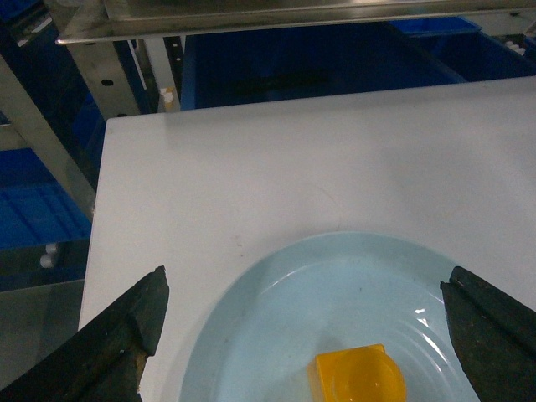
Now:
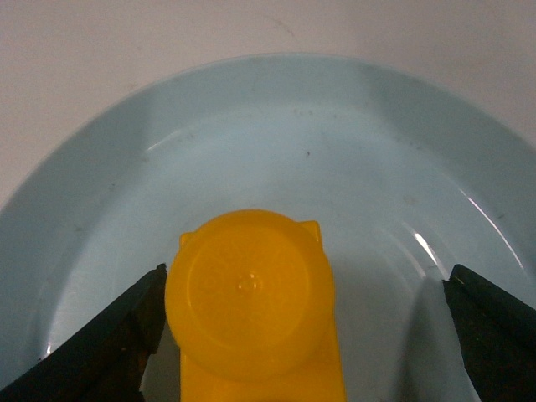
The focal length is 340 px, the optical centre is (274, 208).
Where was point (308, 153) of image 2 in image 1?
[360, 289]
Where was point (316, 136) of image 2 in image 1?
[364, 277]
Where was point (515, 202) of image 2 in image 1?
hidden
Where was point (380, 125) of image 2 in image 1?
[402, 269]
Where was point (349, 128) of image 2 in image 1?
[384, 271]
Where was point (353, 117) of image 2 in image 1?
[385, 264]
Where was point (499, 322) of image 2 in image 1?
on the gripper
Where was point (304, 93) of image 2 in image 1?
[355, 251]
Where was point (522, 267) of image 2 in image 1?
hidden
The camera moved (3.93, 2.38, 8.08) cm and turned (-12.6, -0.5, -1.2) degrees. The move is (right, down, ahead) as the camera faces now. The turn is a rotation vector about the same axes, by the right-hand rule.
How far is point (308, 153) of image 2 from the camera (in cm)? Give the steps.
Same point in image 1: (360, 289)
Lens distortion: small
Corrected for the turn = (360, 289) rotated by (12.6, 0.5, 1.2) degrees = (360, 215)
Parallax in y = 215 - 153 = 62 px
Pixels from centre = 215 - 208 = 7 px
Depth = (focal length · move down - pixels from centre · move ahead) / parallax = (340 · 2.38 - 7 · 8.08) / 62 = (809.2 - 56.56) / 62 = 752.64 / 62 = 12.1 cm
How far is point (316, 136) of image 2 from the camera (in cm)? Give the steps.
Same point in image 1: (364, 277)
Lens distortion: small
Corrected for the turn = (364, 277) rotated by (12.6, 0.5, 1.2) degrees = (365, 203)
Parallax in y = 203 - 136 = 67 px
Pixels from centre = 203 - 208 = -5 px
Depth = (focal length · move down - pixels from centre · move ahead) / parallax = (340 · 2.38 - (-5) · 8.08) / 67 = (809.2 - (-40.4)) / 67 = 849.6 / 67 = 12.7 cm
